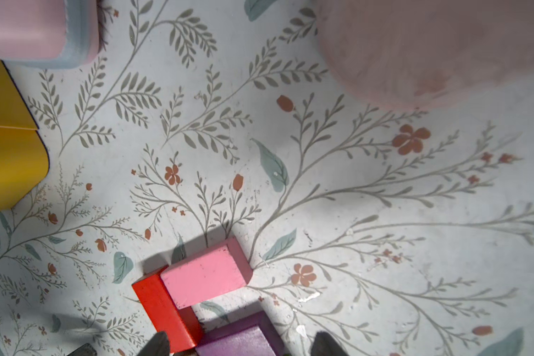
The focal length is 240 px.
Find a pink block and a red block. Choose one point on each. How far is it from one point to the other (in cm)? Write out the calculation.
Pink block: pixel (213, 272), depth ≈ 15.8 cm
Red block: pixel (175, 321), depth ≈ 18.1 cm
Offset across the image ≈ 5.1 cm
Depth offset = 18.1 − 15.8 = 2.3 cm
Total distance = √(offset across the image² + depth offset²) = √(5.1² + 2.3²) = 5.6 cm
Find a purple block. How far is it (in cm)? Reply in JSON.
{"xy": [244, 346], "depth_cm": 16.7}
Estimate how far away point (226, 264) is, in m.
0.153
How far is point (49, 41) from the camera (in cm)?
13.5
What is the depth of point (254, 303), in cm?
17.2
